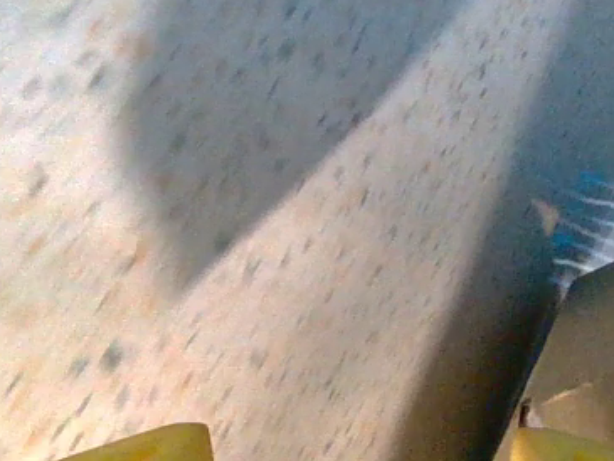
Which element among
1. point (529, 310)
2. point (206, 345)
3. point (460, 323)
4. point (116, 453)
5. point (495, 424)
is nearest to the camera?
point (116, 453)

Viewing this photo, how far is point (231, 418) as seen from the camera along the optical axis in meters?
0.140

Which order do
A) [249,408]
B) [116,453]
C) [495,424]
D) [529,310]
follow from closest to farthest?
[116,453] < [249,408] < [529,310] < [495,424]

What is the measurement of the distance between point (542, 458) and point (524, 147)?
165mm

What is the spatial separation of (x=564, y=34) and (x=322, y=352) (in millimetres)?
139

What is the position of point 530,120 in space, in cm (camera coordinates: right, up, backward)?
(7.8, 3.8, -22.2)

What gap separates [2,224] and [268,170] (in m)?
0.049

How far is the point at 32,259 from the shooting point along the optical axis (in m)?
0.089

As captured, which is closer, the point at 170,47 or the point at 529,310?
the point at 170,47

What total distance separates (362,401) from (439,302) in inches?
1.74

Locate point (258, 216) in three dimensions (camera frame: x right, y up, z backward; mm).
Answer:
(-9, 3, -123)

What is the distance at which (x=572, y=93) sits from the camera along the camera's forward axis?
25.0cm

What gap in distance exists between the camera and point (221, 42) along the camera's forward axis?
0.100 metres

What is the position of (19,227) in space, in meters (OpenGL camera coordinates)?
(-0.036, 0.000, -0.085)

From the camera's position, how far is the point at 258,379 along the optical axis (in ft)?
0.470

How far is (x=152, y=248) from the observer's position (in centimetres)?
10.4

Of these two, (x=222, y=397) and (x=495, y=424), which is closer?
(x=222, y=397)

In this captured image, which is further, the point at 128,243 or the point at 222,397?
the point at 222,397

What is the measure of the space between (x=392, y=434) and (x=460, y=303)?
0.169 ft

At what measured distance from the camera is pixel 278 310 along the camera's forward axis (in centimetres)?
14.0

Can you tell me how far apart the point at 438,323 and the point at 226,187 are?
13.0cm

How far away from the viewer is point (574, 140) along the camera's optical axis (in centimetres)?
27.5

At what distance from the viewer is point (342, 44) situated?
12.3cm
